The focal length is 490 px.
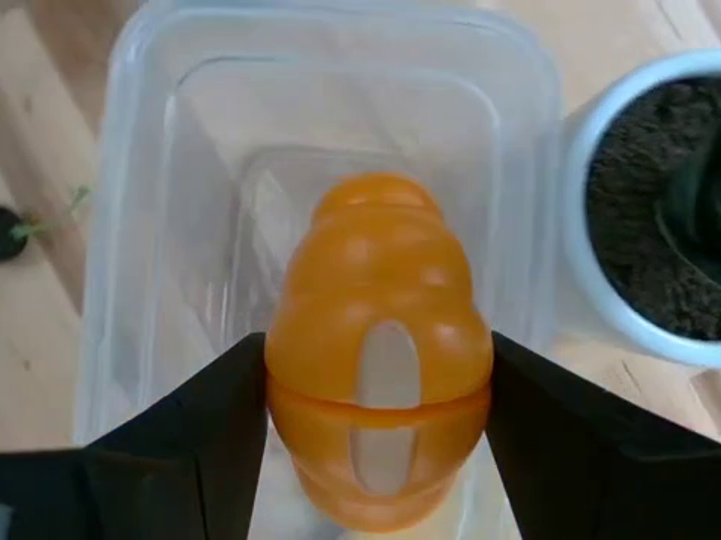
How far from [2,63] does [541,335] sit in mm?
267

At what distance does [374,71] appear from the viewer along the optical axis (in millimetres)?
215

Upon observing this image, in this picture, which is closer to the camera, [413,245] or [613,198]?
[413,245]

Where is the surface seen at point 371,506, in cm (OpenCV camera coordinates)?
(0.2, 4.3, 8.8)

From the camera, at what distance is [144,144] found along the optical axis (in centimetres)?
20.7

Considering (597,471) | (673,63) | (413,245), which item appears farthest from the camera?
(673,63)

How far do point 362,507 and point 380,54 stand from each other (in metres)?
0.188

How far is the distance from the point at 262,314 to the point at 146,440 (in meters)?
0.151

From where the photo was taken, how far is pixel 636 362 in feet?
0.729

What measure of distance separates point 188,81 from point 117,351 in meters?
0.122

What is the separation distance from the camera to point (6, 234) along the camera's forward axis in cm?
19.0

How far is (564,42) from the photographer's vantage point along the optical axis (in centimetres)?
22.1

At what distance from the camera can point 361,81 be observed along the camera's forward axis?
0.214 m

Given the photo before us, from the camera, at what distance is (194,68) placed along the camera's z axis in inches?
8.22

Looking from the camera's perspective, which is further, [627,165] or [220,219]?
[220,219]

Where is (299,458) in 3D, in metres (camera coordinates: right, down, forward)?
(-0.011, 0.034, 0.088)

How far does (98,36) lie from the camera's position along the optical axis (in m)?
0.207

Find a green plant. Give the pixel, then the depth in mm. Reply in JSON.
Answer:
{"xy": [684, 225], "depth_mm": 130}
